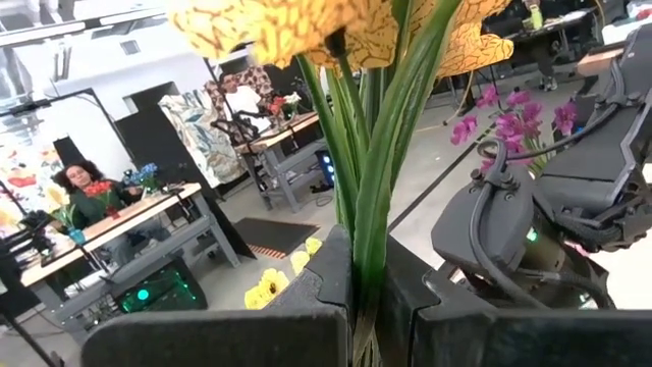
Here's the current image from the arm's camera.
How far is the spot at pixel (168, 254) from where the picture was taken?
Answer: 267.7 centimeters
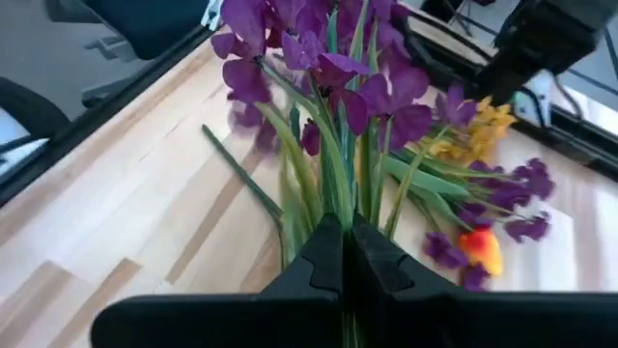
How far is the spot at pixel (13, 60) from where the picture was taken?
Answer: 81.5 centimeters
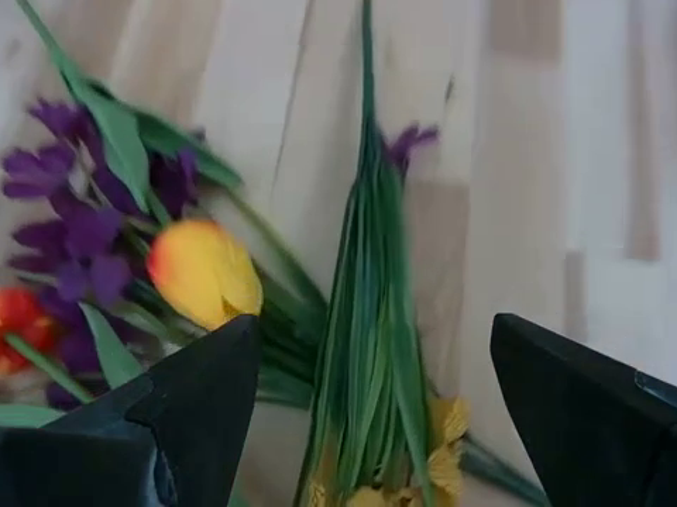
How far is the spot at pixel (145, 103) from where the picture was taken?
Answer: 21.7 centimeters
